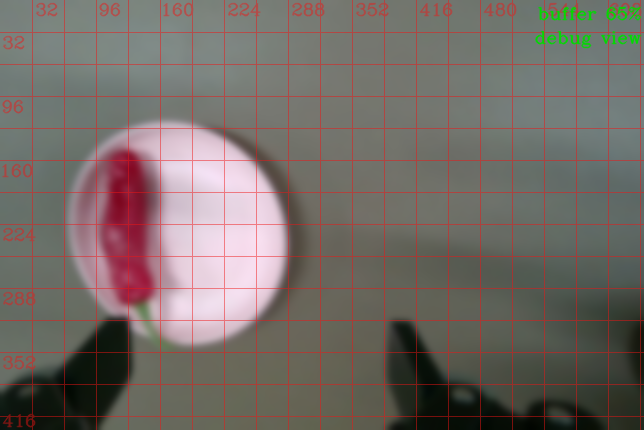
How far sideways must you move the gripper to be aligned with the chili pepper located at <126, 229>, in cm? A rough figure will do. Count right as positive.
-13
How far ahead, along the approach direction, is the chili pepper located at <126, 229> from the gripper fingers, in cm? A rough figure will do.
21
